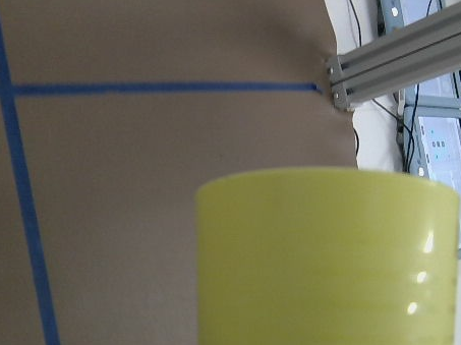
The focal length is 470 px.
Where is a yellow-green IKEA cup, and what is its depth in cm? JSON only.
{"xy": [329, 265], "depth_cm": 10.5}
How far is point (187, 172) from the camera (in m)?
0.451
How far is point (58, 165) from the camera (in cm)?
37.5
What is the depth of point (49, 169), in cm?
37.0
